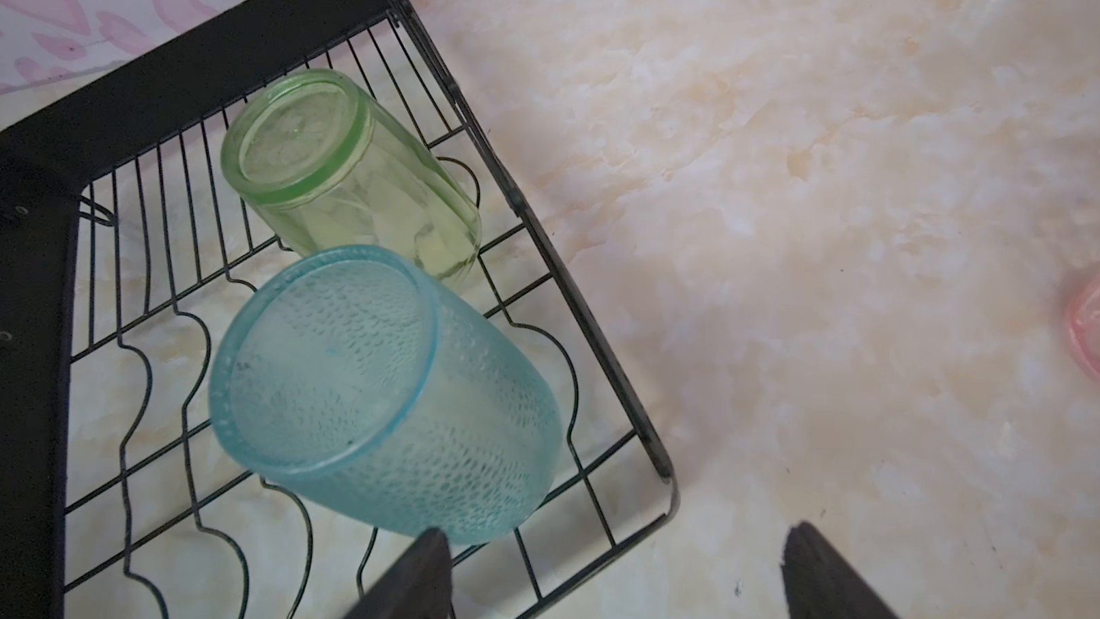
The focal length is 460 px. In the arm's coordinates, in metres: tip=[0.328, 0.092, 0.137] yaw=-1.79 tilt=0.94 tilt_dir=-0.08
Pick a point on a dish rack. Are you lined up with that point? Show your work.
Dish rack: pixel (117, 256)
Going straight down, the gripper lands at: (662, 546)
Error right in the image ≈ -0.375 m
Error up in the image ≈ 0.163 m
Image right, in the arm's axes = (cos(yaw), sin(yaw)) = (cos(-1.79), sin(-1.79)) = (-0.217, -0.976)
Image up, in the arm's axes = (-sin(yaw), cos(yaw)) = (0.976, -0.217)
Move = error right × image right + error up × image up = -0.375 × (-0.217, -0.976) + 0.163 × (0.976, -0.217) = (0.240, 0.331) m
Goal = tip + move = (0.328, 0.092) + (0.240, 0.331) = (0.568, 0.423) m
Distance to move = √(0.240² + 0.331²) = 0.409 m
Lined up (within 0.02 m)? 0.409 ≥ 0.02, so no
